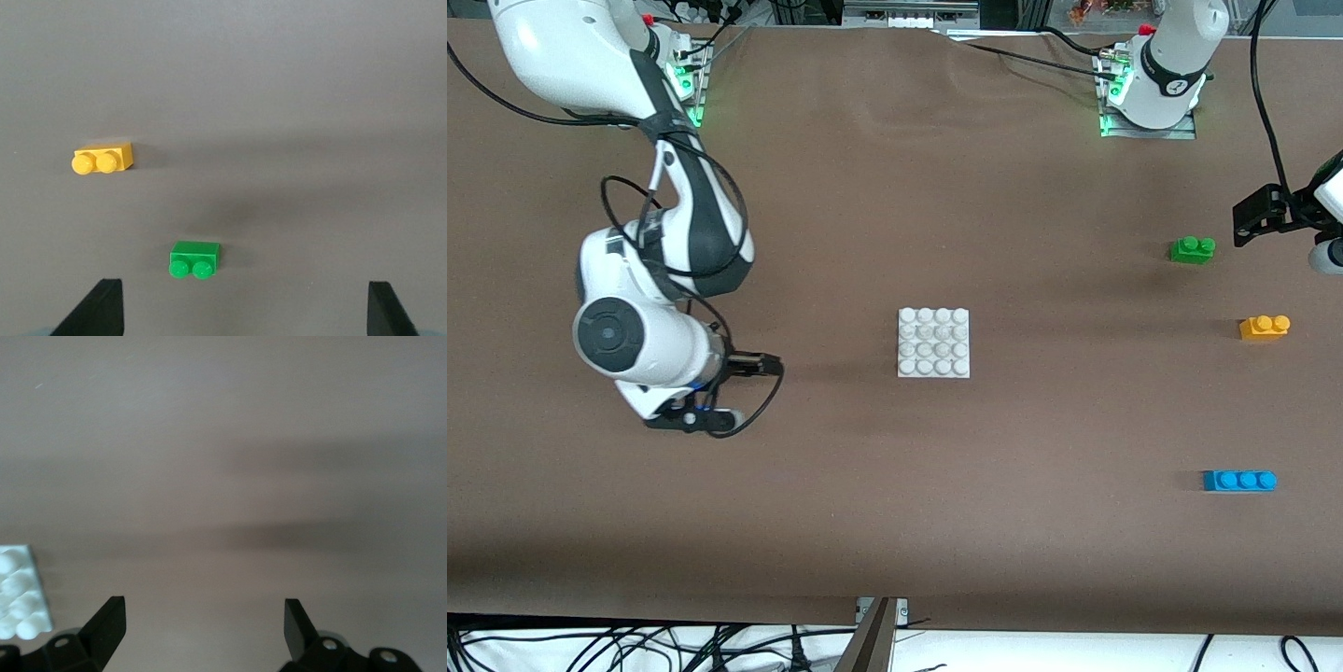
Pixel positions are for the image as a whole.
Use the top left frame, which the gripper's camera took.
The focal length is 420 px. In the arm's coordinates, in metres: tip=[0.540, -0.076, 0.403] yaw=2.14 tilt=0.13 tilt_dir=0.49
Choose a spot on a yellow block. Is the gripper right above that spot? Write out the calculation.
Yellow block: pixel (101, 158)
Spot straight below the gripper: (269, 112)
Gap right in the picture ≈ -0.213 m
Gap up in the picture ≈ -0.048 m
Picture right, in the arm's axes = (cos(yaw), sin(yaw)) = (cos(2.14), sin(2.14)) = (-0.539, 0.842)
Picture up, in the arm's axes = (-sin(yaw), cos(yaw)) = (-0.842, -0.539)
Move = gap right × picture right + gap up × picture up = -0.213 × (-0.539, 0.842) + (-0.048) × (-0.842, -0.539) = (0.155, -0.153) m
New position = tip + move = (0.540, -0.076) + (0.155, -0.153) = (0.695, -0.229) m
Length of the move = √(0.155² + (-0.153)²) = 0.218 m
Lined up (within 0.02 m)? 0.218 ≥ 0.02, so no
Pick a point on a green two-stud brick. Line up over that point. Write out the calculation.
Green two-stud brick: pixel (194, 260)
Spot straight below the gripper: (269, 112)
Gap right in the picture ≈ -0.106 m
Gap up in the picture ≈ -0.193 m
Picture right, in the arm's axes = (cos(yaw), sin(yaw)) = (cos(2.14), sin(2.14)) = (-0.539, 0.842)
Picture up, in the arm's axes = (-sin(yaw), cos(yaw)) = (-0.842, -0.539)
Move = gap right × picture right + gap up × picture up = -0.106 × (-0.539, 0.842) + (-0.193) × (-0.842, -0.539) = (0.220, 0.015) m
New position = tip + move = (0.540, -0.076) + (0.220, 0.015) = (0.760, -0.061) m
Length of the move = √(0.220² + 0.015²) = 0.221 m
Lined up before moving (within 0.02 m)? 0.221 ≥ 0.02, so no
